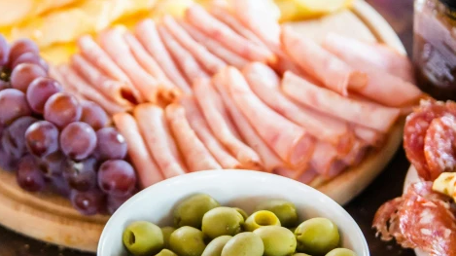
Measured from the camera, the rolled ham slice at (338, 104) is 62.6 cm away.
